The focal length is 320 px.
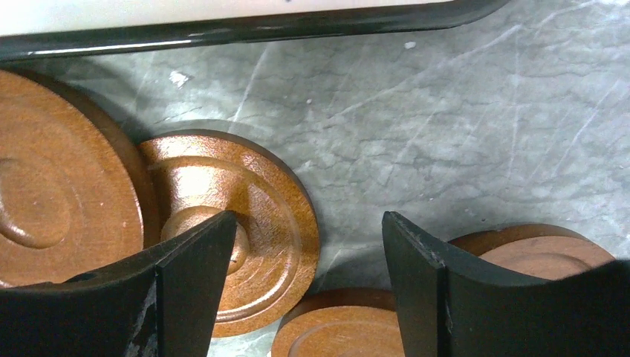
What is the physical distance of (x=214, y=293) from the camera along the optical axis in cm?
12.1

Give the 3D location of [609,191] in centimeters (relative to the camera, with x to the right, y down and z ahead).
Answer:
(14.9, 0.8, 16.5)

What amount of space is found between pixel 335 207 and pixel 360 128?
41mm

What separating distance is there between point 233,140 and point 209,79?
0.088 feet

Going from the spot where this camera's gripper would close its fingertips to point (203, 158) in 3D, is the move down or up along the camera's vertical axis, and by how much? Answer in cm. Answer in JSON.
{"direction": "up", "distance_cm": 2.7}

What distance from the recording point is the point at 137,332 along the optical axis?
0.231ft

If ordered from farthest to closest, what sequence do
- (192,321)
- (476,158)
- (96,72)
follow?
(476,158) > (96,72) > (192,321)

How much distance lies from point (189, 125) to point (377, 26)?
8.9cm

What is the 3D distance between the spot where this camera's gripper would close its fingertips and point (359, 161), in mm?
35

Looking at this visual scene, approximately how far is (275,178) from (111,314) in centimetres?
9.1

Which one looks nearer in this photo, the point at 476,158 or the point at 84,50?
the point at 84,50

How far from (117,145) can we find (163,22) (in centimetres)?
5.2

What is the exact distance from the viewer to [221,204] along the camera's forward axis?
150 millimetres

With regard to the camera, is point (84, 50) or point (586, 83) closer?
point (84, 50)

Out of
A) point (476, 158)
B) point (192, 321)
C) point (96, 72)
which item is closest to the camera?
point (192, 321)

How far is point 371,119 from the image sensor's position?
14.5cm

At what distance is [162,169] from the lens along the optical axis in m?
0.143

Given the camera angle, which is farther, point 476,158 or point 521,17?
point 476,158

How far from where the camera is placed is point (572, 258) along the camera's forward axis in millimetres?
152

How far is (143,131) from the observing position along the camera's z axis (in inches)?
5.56

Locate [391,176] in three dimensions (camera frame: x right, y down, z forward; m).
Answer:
(0.034, 0.000, 0.155)

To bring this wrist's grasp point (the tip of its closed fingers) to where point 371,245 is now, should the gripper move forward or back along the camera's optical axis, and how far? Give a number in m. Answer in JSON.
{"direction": "forward", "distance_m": 0.019}

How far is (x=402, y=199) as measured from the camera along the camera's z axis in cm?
16.0

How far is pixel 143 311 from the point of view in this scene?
0.073 metres

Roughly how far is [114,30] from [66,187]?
70mm

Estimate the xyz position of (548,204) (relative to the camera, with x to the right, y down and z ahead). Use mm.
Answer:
(118, 14, 165)

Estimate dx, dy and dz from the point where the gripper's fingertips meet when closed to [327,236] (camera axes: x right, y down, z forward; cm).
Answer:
(0.9, 1.2, 1.6)
